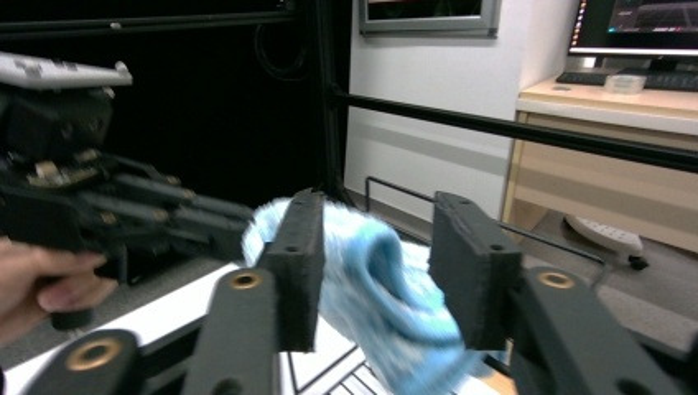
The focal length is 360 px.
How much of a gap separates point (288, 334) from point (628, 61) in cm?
189.8

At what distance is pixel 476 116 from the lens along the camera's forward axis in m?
1.073

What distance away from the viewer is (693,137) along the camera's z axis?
955mm

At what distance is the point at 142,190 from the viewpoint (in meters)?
0.207

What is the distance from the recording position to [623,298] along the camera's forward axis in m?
1.341

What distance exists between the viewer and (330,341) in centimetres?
48.4

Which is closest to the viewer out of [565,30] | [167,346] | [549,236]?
[167,346]

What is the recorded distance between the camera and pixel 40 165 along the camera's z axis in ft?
0.593

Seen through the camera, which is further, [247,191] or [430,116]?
[247,191]

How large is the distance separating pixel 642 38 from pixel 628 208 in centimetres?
63.0

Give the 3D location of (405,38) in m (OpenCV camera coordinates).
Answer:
(0.238, -0.658, 1.480)

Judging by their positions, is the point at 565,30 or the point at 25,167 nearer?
the point at 25,167

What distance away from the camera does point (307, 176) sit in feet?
5.914

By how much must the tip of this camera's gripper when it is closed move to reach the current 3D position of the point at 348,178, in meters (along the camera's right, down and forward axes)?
(-0.010, -0.113, 1.948)

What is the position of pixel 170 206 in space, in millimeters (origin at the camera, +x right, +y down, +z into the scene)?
(-103, 5, 207)

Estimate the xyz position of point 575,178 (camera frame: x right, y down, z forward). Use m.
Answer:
(0.795, -0.065, 1.246)

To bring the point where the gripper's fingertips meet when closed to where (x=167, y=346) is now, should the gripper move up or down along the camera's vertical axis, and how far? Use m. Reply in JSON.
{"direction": "down", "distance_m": 0.021}

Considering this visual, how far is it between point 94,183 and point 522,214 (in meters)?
1.663

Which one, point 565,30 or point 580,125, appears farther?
point 565,30

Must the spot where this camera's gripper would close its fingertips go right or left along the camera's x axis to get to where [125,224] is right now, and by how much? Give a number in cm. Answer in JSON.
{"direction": "left", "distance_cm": 12.2}

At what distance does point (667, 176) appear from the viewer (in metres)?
1.062

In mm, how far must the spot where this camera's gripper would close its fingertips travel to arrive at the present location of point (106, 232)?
143

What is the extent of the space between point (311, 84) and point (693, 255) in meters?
1.796

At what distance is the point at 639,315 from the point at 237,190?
1.614 m

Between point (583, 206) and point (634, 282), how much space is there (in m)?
0.463

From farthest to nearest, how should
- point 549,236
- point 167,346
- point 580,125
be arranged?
point 549,236 → point 580,125 → point 167,346

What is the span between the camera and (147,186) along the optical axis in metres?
0.209
